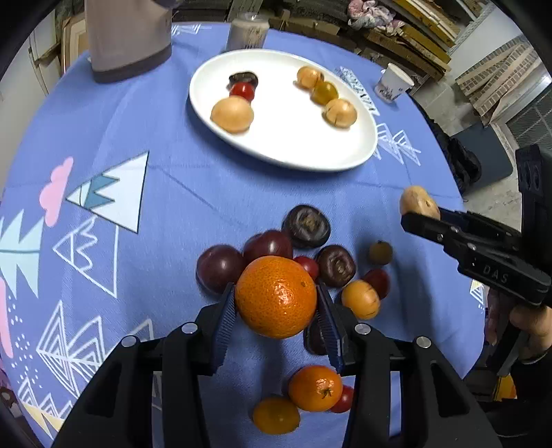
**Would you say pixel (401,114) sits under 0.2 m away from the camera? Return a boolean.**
False

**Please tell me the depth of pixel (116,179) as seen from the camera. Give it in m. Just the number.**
0.166

